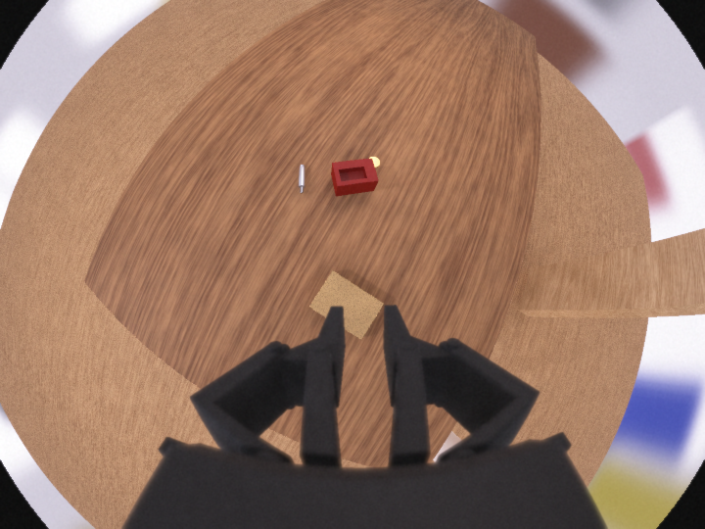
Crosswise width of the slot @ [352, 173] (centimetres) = 2.1
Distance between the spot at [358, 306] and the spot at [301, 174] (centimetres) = 22.4
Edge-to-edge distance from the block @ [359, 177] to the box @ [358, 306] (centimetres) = 12.2
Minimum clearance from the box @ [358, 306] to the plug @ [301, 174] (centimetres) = 13.4
